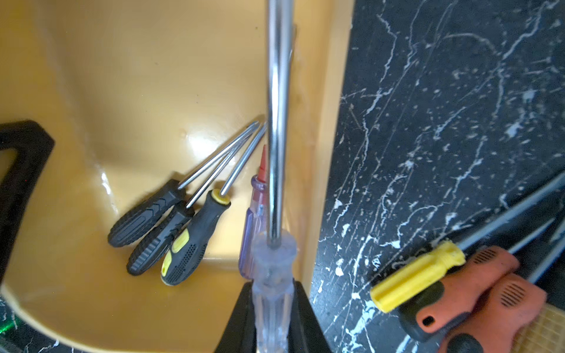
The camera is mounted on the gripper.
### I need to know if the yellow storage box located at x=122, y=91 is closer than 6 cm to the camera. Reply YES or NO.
NO

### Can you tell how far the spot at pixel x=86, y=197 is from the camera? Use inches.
about 5.7 in

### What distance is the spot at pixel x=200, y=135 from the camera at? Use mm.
about 147 mm

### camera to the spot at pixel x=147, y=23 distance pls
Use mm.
about 126 mm

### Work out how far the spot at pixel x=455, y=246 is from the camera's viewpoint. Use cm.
about 14.1 cm

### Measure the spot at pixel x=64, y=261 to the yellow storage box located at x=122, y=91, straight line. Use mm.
about 112 mm

